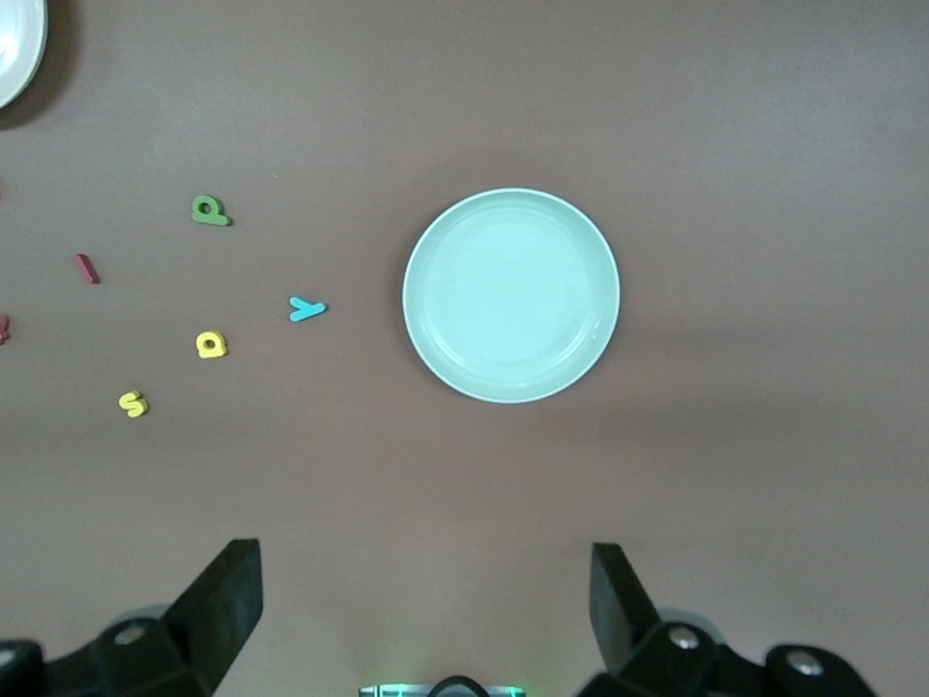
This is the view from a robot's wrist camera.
Q1. What's the left-right separation from the fingertips to the green plate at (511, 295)?
A1. 5.6 centimeters to the right

Q2. Does the TCP fall short of the green plate after 17 centimeters along its heading?
A2. Yes

Q3. Where is the green plate vertically relative to where my hand is pointing, in the wrist camera image?
A3. 6.9 centimeters up

